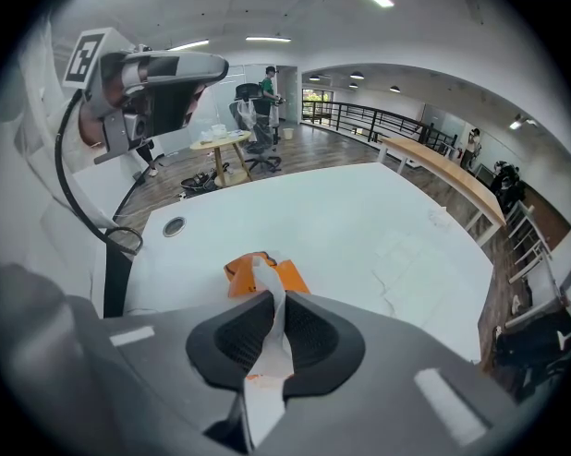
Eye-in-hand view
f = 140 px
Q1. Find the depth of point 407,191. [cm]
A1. 36.5 cm

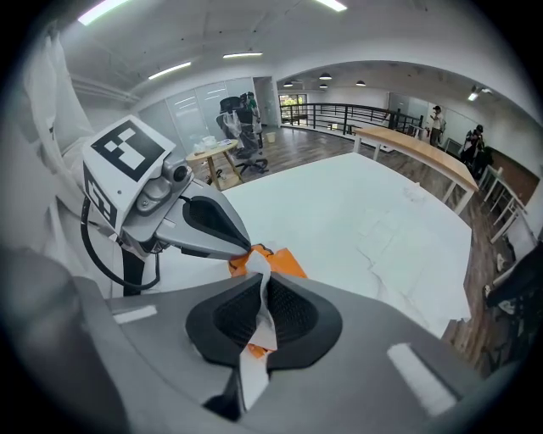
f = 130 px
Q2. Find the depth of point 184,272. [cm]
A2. 21.9 cm

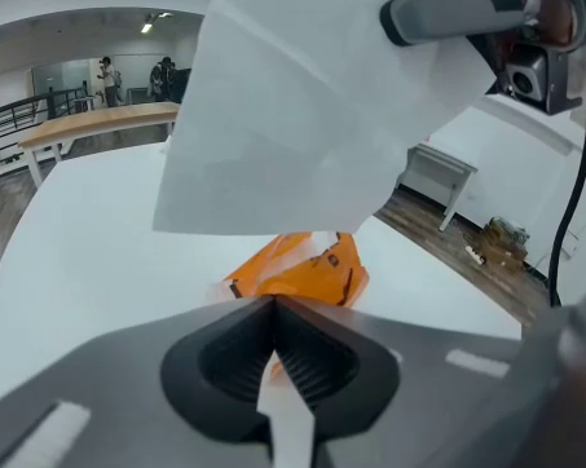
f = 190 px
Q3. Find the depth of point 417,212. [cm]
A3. 191.7 cm

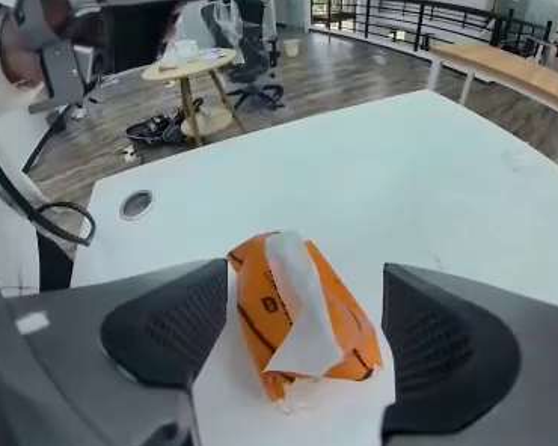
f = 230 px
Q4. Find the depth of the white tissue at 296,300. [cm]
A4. 16.4 cm

